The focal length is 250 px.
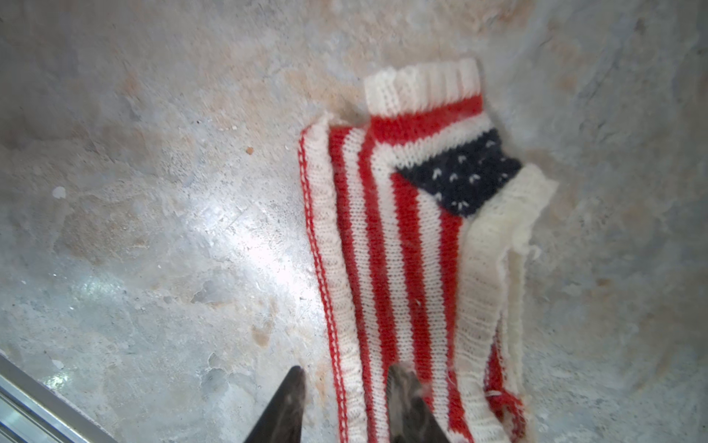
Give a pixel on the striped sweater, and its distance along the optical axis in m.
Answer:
(402, 237), 0.114 m

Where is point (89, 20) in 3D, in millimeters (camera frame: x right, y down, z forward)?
(-120, -98, 120)

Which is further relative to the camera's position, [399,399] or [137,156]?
[137,156]

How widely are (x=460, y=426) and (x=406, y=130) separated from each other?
13.7 cm

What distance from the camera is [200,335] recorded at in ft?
0.485

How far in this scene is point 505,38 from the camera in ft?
0.329

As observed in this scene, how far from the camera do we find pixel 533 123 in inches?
4.13

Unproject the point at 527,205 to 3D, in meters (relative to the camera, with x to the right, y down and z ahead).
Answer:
(0.076, -0.013, 0.102)

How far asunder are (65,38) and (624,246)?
0.911 feet

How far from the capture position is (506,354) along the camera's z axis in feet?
0.390

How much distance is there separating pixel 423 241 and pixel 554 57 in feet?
0.280

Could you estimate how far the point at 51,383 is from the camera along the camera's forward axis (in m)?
0.172

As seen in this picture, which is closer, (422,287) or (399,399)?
(399,399)

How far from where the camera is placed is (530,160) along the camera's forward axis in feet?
0.354

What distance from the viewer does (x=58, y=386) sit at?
172 mm

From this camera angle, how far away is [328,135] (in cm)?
11.1

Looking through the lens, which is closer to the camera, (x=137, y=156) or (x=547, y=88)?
(x=547, y=88)

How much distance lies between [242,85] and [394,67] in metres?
0.070
